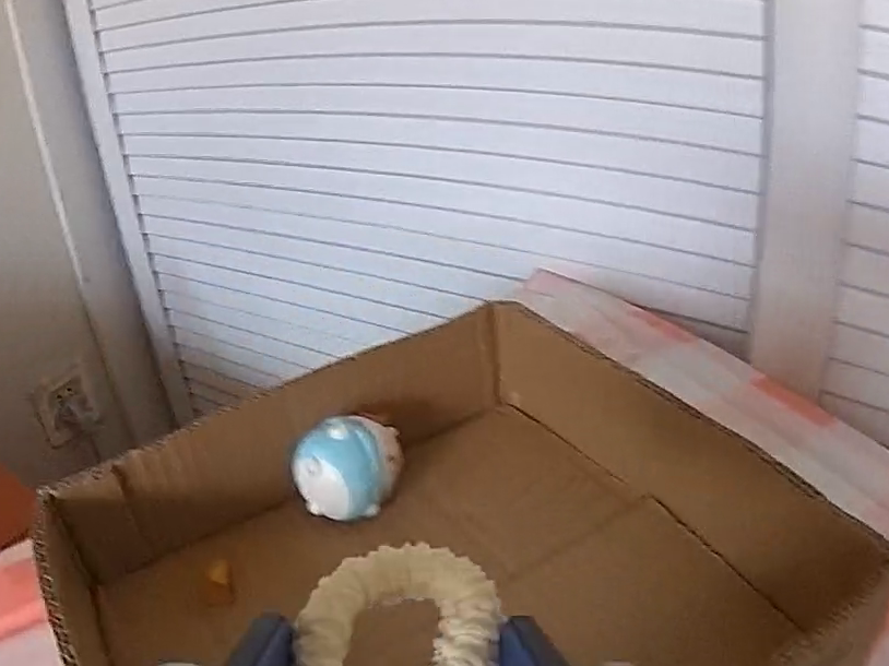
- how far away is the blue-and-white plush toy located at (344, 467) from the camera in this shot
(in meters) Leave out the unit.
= 0.36
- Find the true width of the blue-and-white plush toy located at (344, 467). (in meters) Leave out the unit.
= 0.05
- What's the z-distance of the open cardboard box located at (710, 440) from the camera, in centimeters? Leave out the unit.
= 31
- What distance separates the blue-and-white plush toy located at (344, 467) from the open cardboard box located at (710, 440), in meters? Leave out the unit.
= 0.16
